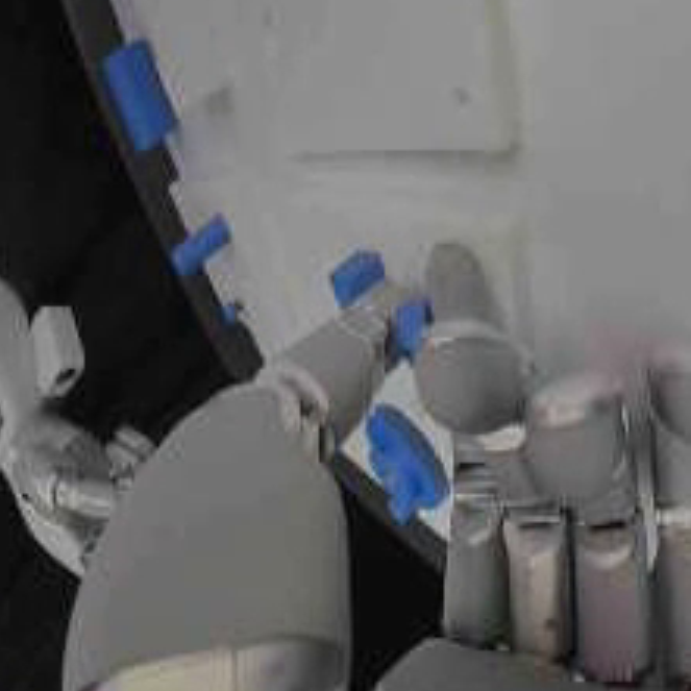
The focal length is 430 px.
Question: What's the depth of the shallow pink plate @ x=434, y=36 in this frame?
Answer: I can't see the shallow pink plate here.

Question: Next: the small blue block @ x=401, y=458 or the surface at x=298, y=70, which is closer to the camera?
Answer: It looks like the surface at x=298, y=70 is nearer.

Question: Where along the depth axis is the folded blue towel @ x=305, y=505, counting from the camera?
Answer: I can't answer that: there isn't a folded blue towel in the photo.

